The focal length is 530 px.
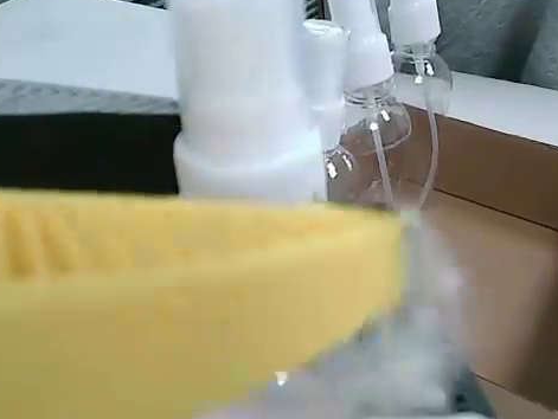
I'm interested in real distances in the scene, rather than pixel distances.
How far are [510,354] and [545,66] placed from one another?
307 millimetres

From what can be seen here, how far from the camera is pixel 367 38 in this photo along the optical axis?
21.1 cm

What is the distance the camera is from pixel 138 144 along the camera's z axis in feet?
0.28

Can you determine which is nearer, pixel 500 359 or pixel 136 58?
pixel 500 359

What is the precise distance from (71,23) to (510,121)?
44.0 cm

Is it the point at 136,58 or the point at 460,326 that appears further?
the point at 136,58

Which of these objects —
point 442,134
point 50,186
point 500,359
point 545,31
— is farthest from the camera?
point 545,31

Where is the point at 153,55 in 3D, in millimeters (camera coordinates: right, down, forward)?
(-116, -144, 492)

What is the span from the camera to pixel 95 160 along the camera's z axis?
0.08m

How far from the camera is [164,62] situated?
1.567 ft

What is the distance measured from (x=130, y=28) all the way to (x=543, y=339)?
1.538 feet

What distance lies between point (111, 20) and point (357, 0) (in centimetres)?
42.7

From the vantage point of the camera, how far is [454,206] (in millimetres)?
312

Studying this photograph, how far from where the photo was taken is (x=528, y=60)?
1.539 ft

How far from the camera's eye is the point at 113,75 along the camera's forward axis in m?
0.46

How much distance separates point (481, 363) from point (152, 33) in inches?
17.28

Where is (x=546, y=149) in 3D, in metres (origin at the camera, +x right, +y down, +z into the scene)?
(0.144, -0.032, 0.287)

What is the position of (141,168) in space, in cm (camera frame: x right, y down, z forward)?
(-2.2, -0.6, 8.4)

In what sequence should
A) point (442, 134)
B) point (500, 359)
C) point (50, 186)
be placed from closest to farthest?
point (50, 186)
point (500, 359)
point (442, 134)

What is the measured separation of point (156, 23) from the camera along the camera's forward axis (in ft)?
1.80

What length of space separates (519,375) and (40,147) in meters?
0.22

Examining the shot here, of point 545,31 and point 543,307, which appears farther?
point 545,31

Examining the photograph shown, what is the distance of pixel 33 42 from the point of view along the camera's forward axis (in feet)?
1.71
